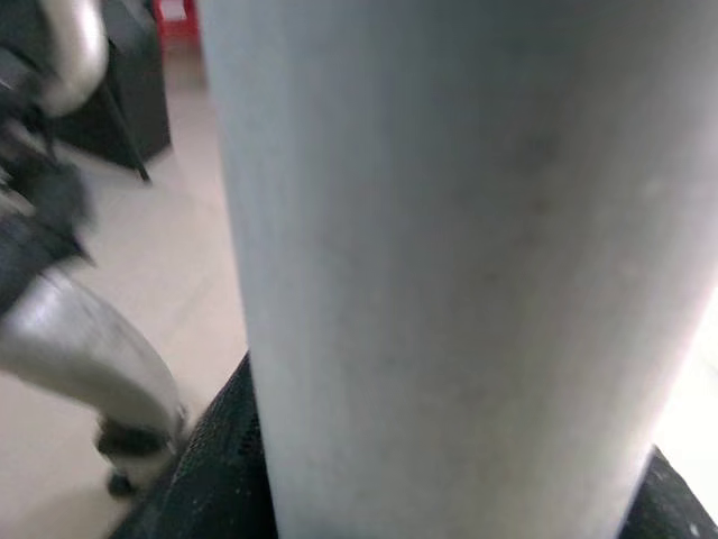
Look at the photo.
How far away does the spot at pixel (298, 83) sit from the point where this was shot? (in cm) It's about 4.1 cm away.
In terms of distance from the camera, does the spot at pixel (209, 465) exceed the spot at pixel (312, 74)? Yes.
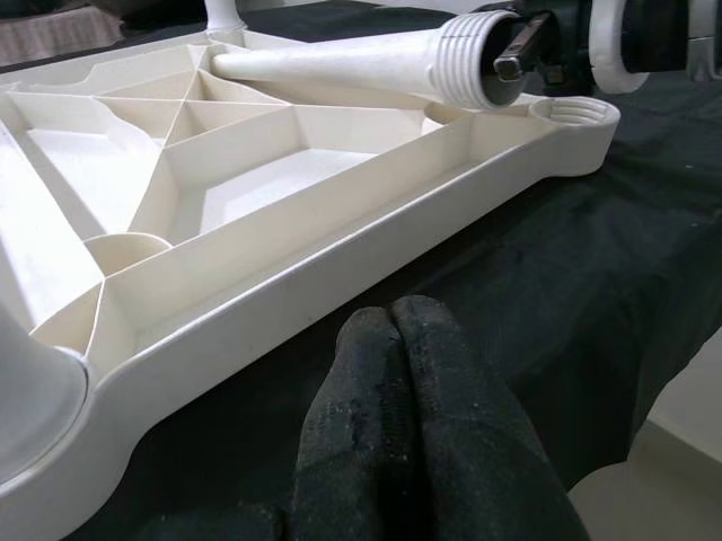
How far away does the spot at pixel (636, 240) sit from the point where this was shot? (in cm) It's about 23.8 cm away.
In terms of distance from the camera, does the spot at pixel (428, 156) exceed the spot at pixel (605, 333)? Yes.
